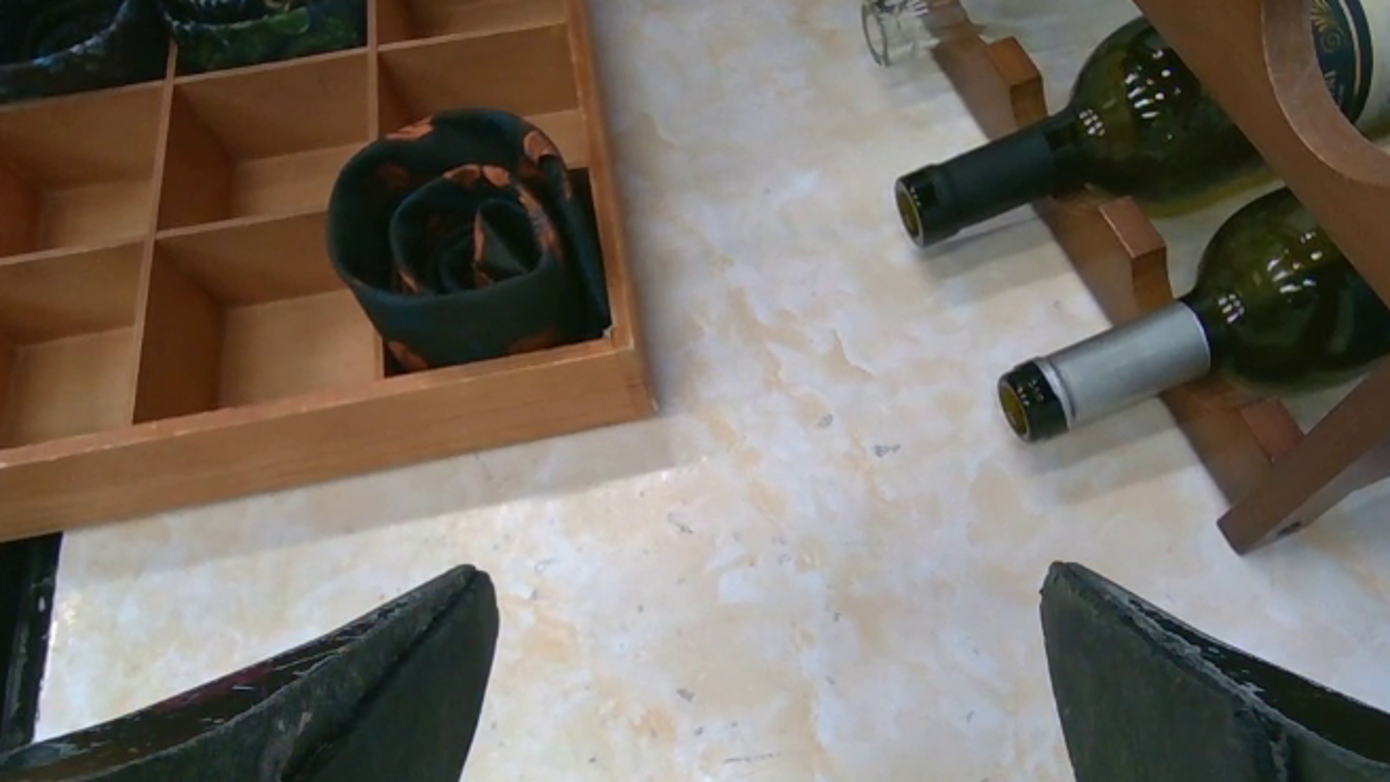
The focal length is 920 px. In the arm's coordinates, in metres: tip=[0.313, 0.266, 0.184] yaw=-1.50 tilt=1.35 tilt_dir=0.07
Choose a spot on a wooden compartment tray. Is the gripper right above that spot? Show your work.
Wooden compartment tray: at (142, 370)
Where the gripper would land: (771, 766)
Gap right in the picture ≈ -0.220 m
Gap up in the picture ≈ 0.124 m
Picture right, in the arm's axes = (cos(yaw), sin(yaw)) = (cos(-1.50), sin(-1.50)) = (0.071, -0.997)
Picture up, in the arm's axes = (-sin(yaw), cos(yaw)) = (0.997, 0.071)
Move = gap right × picture right + gap up × picture up = -0.220 × (0.071, -0.997) + 0.124 × (0.997, 0.071) = (0.108, 0.228) m
Goal = tip + move = (0.313, 0.266) + (0.108, 0.228) = (0.421, 0.494) m
Distance to move = √(0.108² + 0.228²) = 0.252 m
Lined up (within 0.02 m)? 0.252 ≥ 0.02, so no
